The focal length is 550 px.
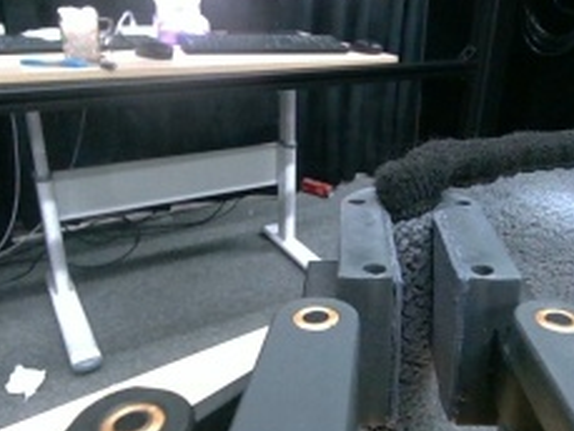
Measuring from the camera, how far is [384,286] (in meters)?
0.08

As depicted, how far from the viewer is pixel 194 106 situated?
2.03 m

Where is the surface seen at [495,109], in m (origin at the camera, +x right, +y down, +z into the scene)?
(0.573, -0.293, 1.436)

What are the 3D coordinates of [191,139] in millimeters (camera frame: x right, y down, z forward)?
(-346, -285, 2070)

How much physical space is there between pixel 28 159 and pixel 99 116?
25.2 cm

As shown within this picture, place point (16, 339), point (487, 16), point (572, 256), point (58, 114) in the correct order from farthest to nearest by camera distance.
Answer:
point (58, 114)
point (16, 339)
point (487, 16)
point (572, 256)

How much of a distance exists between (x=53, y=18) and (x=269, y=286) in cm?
96.0

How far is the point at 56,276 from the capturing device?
1602mm

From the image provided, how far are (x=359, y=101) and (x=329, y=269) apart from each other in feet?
7.91

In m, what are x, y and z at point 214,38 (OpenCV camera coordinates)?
(-0.185, -0.461, 1.439)

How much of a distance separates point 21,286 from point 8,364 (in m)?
0.36

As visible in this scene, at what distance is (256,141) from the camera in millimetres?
2183

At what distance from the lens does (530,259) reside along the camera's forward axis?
0.12 meters

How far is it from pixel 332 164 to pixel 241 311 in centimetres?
105.1

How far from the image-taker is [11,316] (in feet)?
5.25

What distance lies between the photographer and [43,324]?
1.57m

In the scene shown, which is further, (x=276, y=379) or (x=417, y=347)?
(x=417, y=347)

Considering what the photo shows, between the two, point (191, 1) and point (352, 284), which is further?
point (191, 1)

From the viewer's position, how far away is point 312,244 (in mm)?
2011

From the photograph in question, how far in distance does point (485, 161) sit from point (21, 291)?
5.892ft

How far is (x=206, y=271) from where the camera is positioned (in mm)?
1814

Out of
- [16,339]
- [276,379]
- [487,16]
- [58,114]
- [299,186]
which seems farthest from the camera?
[299,186]

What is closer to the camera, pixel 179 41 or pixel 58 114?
pixel 179 41
